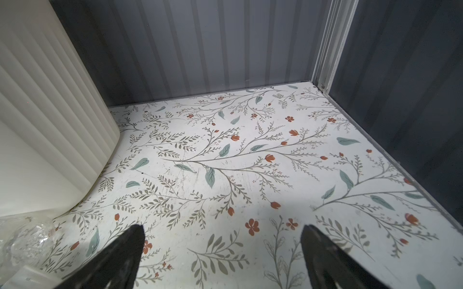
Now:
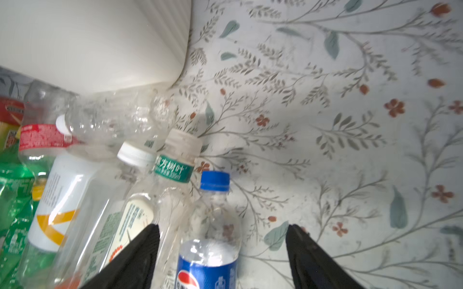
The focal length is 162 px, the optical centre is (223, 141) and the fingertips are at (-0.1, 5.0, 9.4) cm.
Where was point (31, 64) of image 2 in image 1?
out of view
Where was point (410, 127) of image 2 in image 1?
[264, 244]
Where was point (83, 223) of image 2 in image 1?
out of view
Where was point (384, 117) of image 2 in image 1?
[246, 236]
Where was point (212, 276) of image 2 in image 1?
out of view
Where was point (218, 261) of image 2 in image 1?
out of view
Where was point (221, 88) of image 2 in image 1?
[116, 213]
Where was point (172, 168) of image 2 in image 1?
out of view
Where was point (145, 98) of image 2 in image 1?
[9, 227]
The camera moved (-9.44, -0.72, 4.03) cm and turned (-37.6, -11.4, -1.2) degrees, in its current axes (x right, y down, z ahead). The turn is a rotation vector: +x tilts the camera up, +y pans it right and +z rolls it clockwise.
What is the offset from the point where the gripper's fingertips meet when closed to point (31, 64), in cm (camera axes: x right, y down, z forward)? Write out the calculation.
Same point in image 1: out of view, so can't triangulate
Depth by eye: about 15.5 cm
Right of the camera: about -18.4 cm
Down from the camera: about -6.9 cm
Offset = (right, down, depth) - fingertips = (-18.4, -6.9, 15.5) - (-0.1, 5.0, 9.4) = (-18.3, -11.9, 6.1) cm
Would closing now pinch that exact spot? no
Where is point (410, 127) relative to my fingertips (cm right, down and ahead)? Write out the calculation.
Same point in image 1: (264, 244)
Lens distortion: small
Corrected for the turn = (264, 244) rotated by (37.6, 11.4, 1.2) degrees = (291, 130)
Disparity in x = 291 - 410 = -119 px
Pixels from centre = 291 - 223 = 68 px
Depth = (focal length * move right - pixels from centre * move ahead) / disparity = (162 * (-9.44) - 68 * 4.03) / (-119) = (-1529.28 - 274.04) / (-119) = -1803.32 / (-119) = 15.2 cm
Right of the camera = (x - centre x) * depth / focal length = (410 - 223) * 15.2 / 162 = 17.5 cm
Down from the camera = (y - centre y) * depth / focal length = (127 - 141) * 15.2 / 162 = -1.3 cm
Offset = (right, down, depth) - fingertips = (17.5, -1.3, 15.2) - (-0.1, 5.0, 9.4) = (17.6, -6.3, 5.8) cm
Would closing now pinch that exact spot? no
